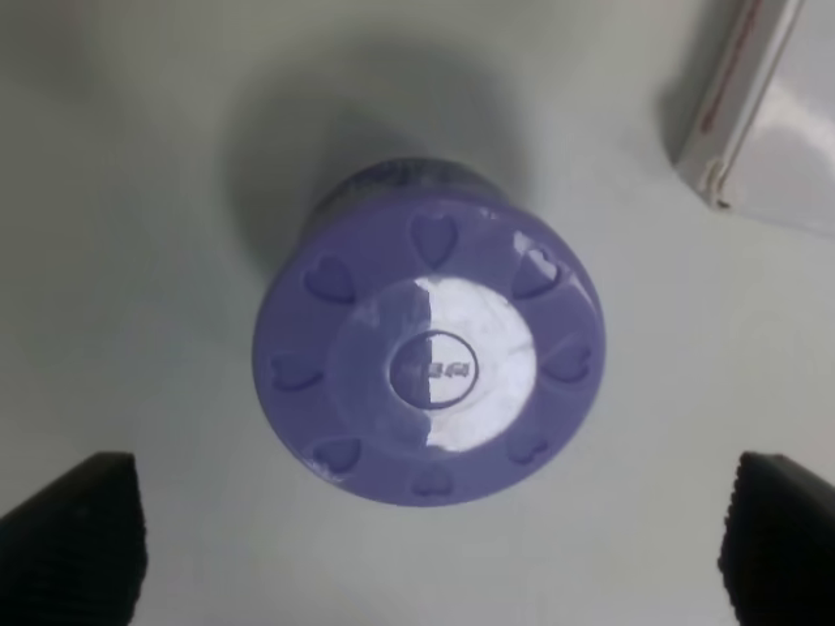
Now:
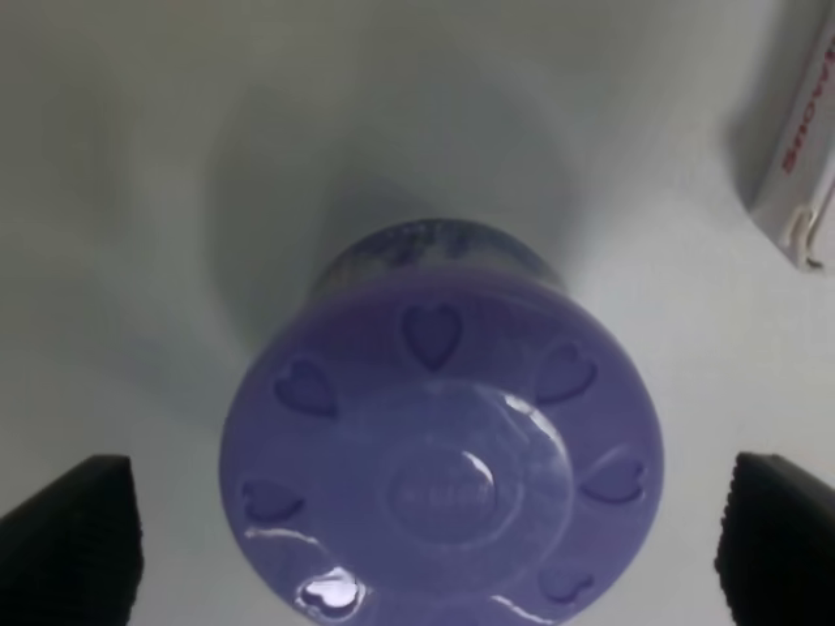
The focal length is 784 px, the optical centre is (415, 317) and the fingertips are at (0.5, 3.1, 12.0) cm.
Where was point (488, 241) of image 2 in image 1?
[463, 177]
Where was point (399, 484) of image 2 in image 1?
[400, 361]
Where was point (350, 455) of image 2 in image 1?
[363, 336]
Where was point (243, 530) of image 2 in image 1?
[269, 398]
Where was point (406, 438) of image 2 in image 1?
[408, 323]
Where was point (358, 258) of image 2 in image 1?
[361, 184]
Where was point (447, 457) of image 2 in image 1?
[440, 339]
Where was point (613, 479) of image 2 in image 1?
[567, 361]
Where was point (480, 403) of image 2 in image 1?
[469, 296]
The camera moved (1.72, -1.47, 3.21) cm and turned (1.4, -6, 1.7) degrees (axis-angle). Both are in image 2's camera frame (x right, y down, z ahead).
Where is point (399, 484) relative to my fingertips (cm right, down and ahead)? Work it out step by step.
Same point in image 1: (400, 361)
Lens distortion: small
Without the rotation = (400, 361) rotated by (-1.4, 6, -1.7) degrees = (484, 380)
Parallax in y = 380 - 484 = -104 px
Pixels from centre = 380 - 317 = 63 px
Depth = (focal length * move down - pixels from centre * move ahead) / parallax = (784 * (-1.47) - 63 * 3.21) / (-104) = (-1152.48 - 202.23) / (-104) = -1354.71 / (-104) = 13.0 cm
Right of the camera = (x - centre x) * depth / focal length = (399 - 415) * 13.0 / 784 = -0.3 cm
Down from the camera = (y - centre y) * depth / focal length = (484 - 317) * 13.0 / 784 = 2.8 cm
Offset = (right, down, depth) - fingertips = (-0.3, 2.8, 13.0) - (0.5, 3.1, 12.0) = (-0.8, -0.3, 1.0) cm
Between the fingers? maybe
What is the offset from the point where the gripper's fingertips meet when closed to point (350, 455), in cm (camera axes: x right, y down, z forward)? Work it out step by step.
Same point in image 1: (363, 336)
Lens distortion: small
Without the rotation = (363, 336) rotated by (-1.4, 6, -1.7) degrees = (446, 355)
Parallax in y = 355 - 455 = -100 px
Pixels from centre = 355 - 317 = 38 px
Depth = (focal length * move down - pixels from centre * move ahead) / parallax = (784 * (-1.47) - 38 * 3.21) / (-100) = (-1152.48 - 121.98) / (-100) = -1274.46 / (-100) = 12.7 cm
Right of the camera = (x - centre x) * depth / focal length = (350 - 415) * 12.7 / 784 = -1.1 cm
Down from the camera = (y - centre y) * depth / focal length = (455 - 317) * 12.7 / 784 = 2.2 cm
Offset = (right, down, depth) - fingertips = (-1.1, 2.2, 12.7) - (0.5, 3.1, 12.0) = (-1.6, -0.9, 0.7) cm
Between the fingers? maybe
